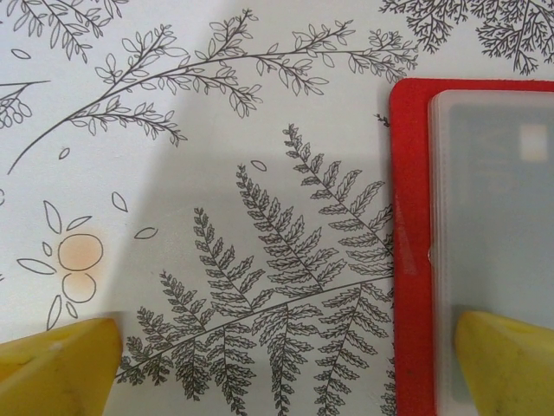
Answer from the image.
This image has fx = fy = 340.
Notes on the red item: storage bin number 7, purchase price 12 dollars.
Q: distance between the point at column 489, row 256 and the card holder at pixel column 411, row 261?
0.9 inches or so.
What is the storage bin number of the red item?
The red item's storage bin number is 7.
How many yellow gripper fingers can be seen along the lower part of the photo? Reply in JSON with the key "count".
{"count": 2}
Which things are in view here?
A red item with a pale translucent panel, a white surface with a botanical print, and yellow gripper fingertips.
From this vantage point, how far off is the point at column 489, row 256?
3.9 inches, roughly.
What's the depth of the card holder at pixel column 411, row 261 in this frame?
It's about 3.9 inches away.
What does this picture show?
A red item with a translucent pale panel lies on a white surface printed with dark leafy branches, with yellow gripper fingertips at the lower corners.
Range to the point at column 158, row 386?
Close to 3.8 inches.
